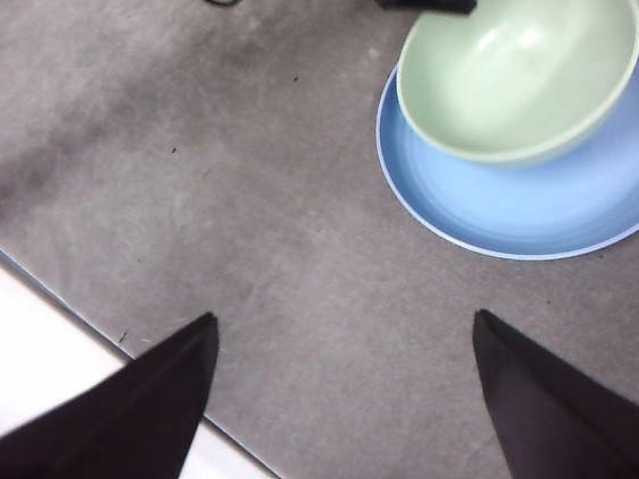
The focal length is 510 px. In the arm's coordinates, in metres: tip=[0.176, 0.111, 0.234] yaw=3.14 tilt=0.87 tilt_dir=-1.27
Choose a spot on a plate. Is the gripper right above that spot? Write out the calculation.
Plate: at (562, 202)
Where the gripper would land: (461, 404)
Offset right in the image ≈ 0.076 m
Offset up in the image ≈ 0.120 m
Image right, in the arm's axes = (cos(yaw), sin(yaw)) = (cos(3.14), sin(3.14)) = (-1.000, 0.002)
Image up, in the arm's axes = (-sin(yaw), cos(yaw)) = (-0.002, -1.000)
Move = offset right × image right + offset up × image up = 0.076 × (-1.000, 0.002) + 0.120 × (-0.002, -1.000) = (-0.076, -0.120) m
Goal = tip + move = (0.176, 0.111) + (-0.076, -0.120) = (0.100, -0.009) m
Distance to move = √((-0.076)² + (-0.120)²) = 0.142 m
Lined up (within 0.02 m)? 0.142 ≥ 0.02, so no
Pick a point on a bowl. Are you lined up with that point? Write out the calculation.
Bowl: at (517, 49)
Where the gripper would land: (461, 404)
Offset right in the image ≈ 0.062 m
Offset up in the image ≈ 0.221 m
Image right, in the arm's axes = (cos(yaw), sin(yaw)) = (cos(3.14), sin(3.14)) = (-1.000, 0.002)
Image up, in the arm's axes = (-sin(yaw), cos(yaw)) = (-0.002, -1.000)
Move = offset right × image right + offset up × image up = 0.062 × (-1.000, 0.002) + 0.221 × (-0.002, -1.000) = (-0.062, -0.221) m
Goal = tip + move = (0.176, 0.111) + (-0.062, -0.221) = (0.114, -0.110) m
Distance to move = √((-0.062)² + (-0.221)²) = 0.230 m
Lined up (within 0.02 m)? 0.230 ≥ 0.02, so no
